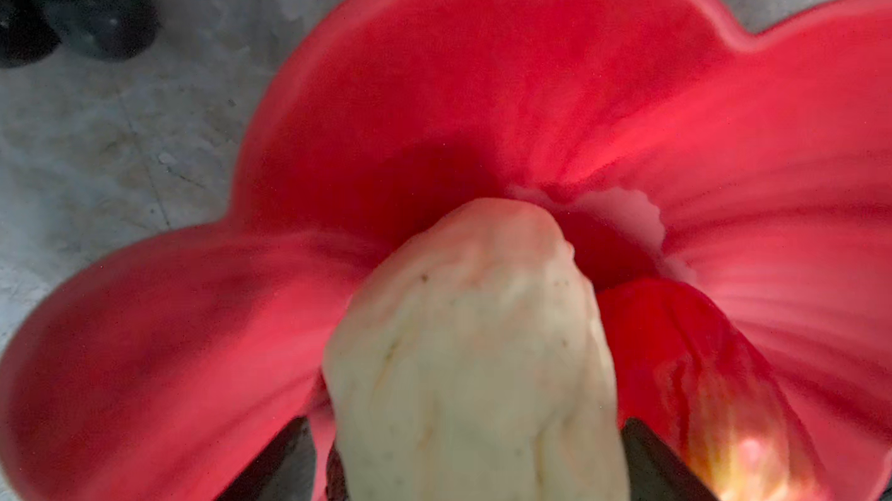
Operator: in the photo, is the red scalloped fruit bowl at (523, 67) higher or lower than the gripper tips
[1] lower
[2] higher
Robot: 2
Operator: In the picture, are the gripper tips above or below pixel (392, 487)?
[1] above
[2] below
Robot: 1
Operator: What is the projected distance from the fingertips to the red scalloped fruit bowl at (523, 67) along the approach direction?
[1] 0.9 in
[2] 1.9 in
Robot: 1
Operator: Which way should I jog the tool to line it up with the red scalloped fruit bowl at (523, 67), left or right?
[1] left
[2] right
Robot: 2
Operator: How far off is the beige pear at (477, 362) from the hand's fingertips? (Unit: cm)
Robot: 2.9 cm.
